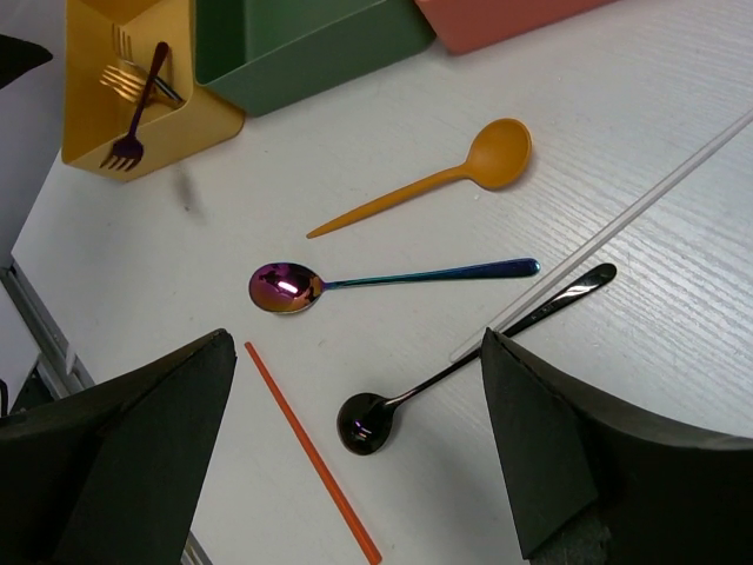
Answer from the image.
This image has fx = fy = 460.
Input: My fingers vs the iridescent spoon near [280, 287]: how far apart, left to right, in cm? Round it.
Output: My estimate is 7 cm left.
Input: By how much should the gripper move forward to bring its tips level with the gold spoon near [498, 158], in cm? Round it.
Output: The gold spoon near [498, 158]: 16 cm.
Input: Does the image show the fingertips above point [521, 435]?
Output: Yes.
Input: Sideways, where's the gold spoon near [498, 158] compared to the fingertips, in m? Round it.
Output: That's 0.08 m right.
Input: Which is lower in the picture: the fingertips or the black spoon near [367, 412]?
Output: The black spoon near [367, 412] is lower in the picture.
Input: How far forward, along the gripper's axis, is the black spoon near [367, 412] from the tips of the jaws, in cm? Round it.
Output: The black spoon near [367, 412]: 5 cm.
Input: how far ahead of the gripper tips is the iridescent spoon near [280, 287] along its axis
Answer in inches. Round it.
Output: Roughly 5 in.
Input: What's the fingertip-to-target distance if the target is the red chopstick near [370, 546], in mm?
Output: roughly 221 mm
